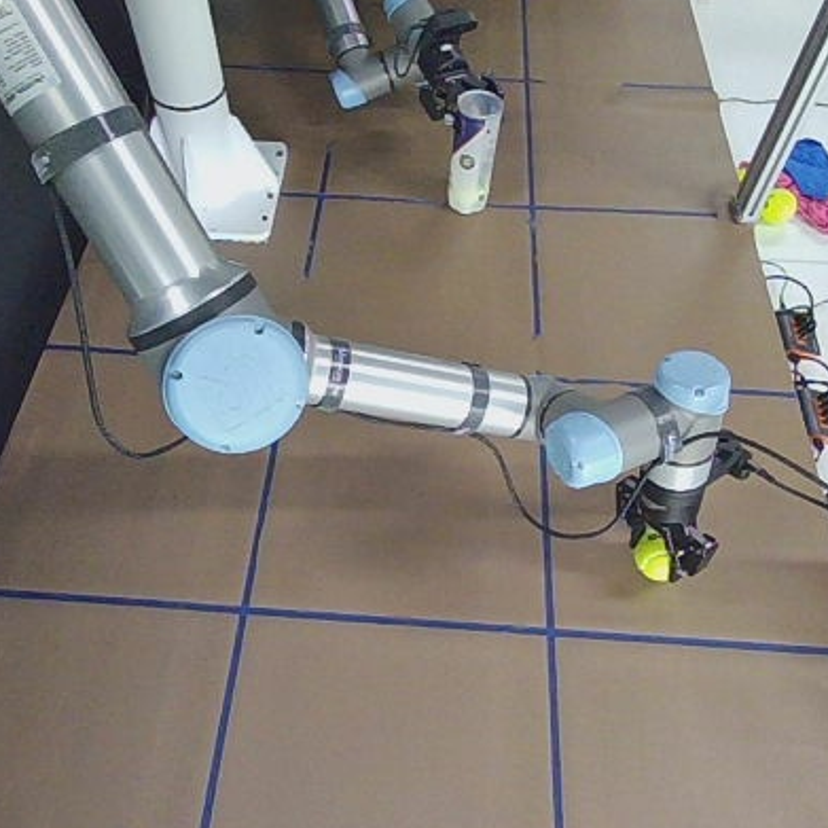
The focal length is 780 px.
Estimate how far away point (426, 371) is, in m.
0.849
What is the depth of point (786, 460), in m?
1.158
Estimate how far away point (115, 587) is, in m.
1.040
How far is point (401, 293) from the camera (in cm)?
134.7
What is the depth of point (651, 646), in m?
0.997
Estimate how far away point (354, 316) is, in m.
1.310
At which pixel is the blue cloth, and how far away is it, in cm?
(810, 164), 168.3 cm
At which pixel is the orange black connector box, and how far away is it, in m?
(797, 325), 1.383 m
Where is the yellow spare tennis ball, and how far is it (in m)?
(782, 208), 1.548 m
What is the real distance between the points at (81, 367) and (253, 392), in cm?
75.1
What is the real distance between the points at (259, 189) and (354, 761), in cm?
97.9
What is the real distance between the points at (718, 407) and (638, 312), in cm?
55.2
